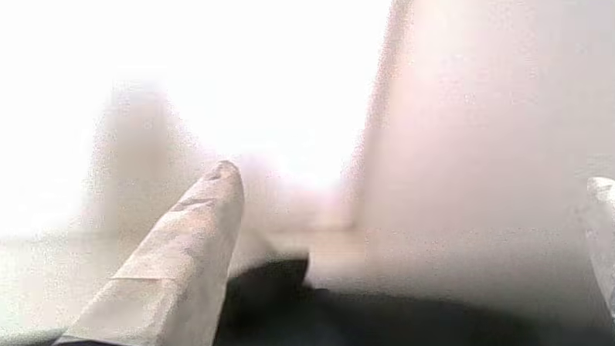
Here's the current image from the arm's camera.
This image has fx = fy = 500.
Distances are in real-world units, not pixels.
- Between pixel (291, 95) and pixel (157, 160), what's the distance? Reply in plain English.
- About 4.9 inches.
- Any idea how far pixel (379, 37) is from pixel (326, 97)? Reply in plain English.
- Best guess: 2.7 inches.
- If I'm looking through this camera, how far away is pixel (326, 97)? Reply in plain English.
- Maybe 17.6 inches.
- What is the distance between the camera and pixel (157, 160)? Reply in plain English.
- 17.1 inches, roughly.
- camera to pixel (31, 259) distance pls
Reply in plain English.
- Estimated at 17.3 inches.
